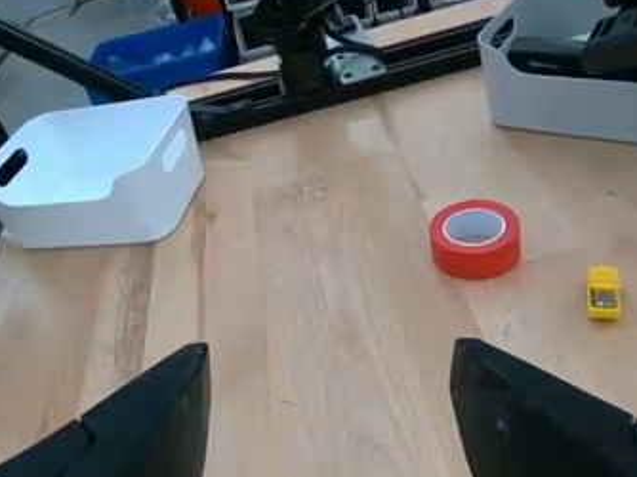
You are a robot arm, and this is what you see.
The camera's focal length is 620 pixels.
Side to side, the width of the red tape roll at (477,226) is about 5.8 centimeters.
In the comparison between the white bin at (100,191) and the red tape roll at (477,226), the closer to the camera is the red tape roll.
